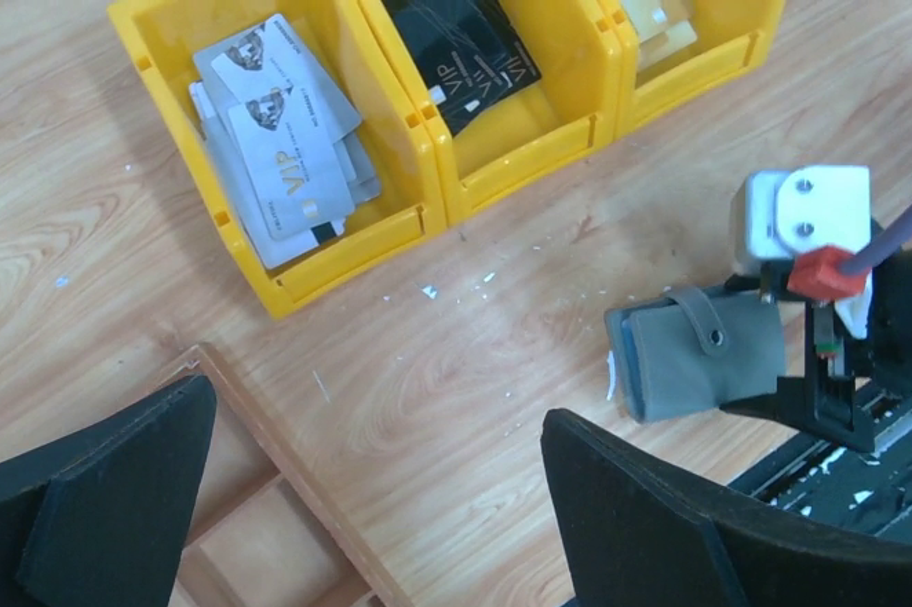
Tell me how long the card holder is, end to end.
Approx. 11.4 cm.
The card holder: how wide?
Approx. 8.0 cm.
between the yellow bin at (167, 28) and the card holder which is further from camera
The card holder.
